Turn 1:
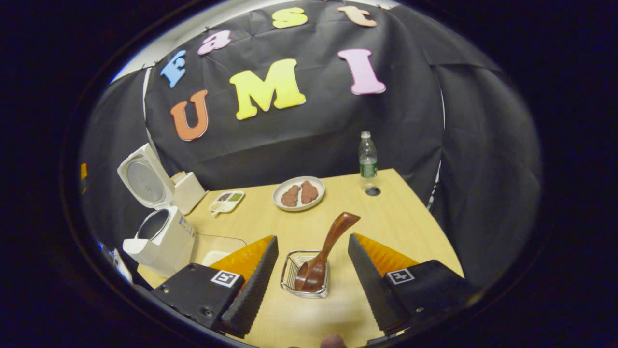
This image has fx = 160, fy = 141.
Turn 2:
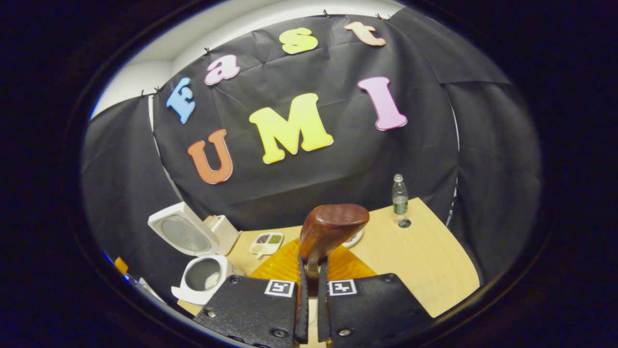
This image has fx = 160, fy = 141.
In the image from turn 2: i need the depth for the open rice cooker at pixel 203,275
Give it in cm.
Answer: approx. 37.1 cm
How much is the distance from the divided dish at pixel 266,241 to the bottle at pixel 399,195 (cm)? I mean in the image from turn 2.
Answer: approx. 62.2 cm
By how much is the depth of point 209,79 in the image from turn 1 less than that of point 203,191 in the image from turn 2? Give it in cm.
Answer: 25.7 cm
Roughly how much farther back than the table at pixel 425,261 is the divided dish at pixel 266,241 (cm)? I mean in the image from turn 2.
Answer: approx. 35.3 cm
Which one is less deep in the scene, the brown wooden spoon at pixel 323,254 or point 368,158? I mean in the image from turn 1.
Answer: the brown wooden spoon at pixel 323,254
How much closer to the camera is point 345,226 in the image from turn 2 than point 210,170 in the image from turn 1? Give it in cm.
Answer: 71.8 cm
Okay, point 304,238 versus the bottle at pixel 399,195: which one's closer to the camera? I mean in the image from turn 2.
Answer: point 304,238
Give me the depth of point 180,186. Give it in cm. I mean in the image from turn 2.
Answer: approx. 76.7 cm
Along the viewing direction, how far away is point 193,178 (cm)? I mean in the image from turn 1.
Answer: approx. 66.3 cm
